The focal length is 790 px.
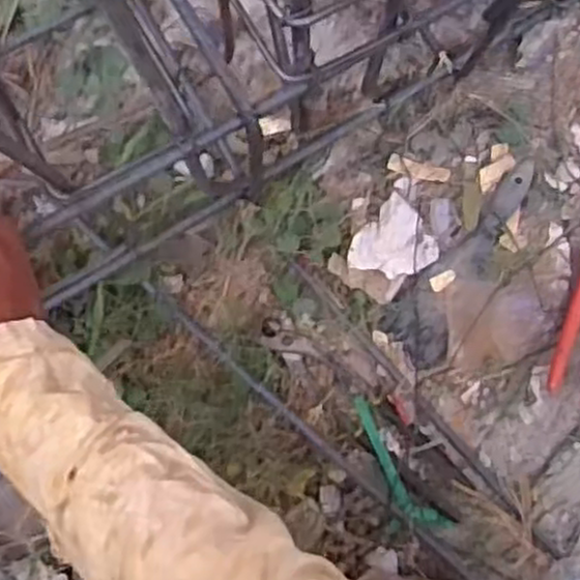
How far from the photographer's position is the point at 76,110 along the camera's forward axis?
68.6 centimetres

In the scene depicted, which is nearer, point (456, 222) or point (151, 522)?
point (151, 522)

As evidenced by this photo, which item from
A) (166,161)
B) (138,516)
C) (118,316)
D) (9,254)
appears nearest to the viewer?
(138,516)

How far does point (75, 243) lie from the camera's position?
2.202ft

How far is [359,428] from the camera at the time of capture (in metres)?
0.635

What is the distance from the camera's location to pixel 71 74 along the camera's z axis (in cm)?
68.3

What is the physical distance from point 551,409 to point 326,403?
0.185 m

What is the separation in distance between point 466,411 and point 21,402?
407 millimetres

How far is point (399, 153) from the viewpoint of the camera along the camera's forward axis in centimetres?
67.1

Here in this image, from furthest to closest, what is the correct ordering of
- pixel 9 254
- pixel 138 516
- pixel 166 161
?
1. pixel 166 161
2. pixel 9 254
3. pixel 138 516

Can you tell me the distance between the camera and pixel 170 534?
0.317 meters

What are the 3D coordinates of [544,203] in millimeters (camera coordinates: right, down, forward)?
(217, -74, 650)

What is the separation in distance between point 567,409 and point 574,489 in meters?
0.064

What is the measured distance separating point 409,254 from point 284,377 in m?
0.142

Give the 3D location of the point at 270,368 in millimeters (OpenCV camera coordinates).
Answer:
(-13, 61, 638)

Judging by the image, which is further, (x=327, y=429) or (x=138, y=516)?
(x=327, y=429)

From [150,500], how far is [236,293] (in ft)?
1.156

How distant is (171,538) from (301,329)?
0.351m

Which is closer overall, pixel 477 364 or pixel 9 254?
pixel 9 254

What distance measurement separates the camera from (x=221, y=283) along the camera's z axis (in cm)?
65.8

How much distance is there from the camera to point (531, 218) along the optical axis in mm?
651

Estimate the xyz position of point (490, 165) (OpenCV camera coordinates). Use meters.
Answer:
(0.172, -0.107, 0.655)

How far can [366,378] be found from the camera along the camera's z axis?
2.116ft
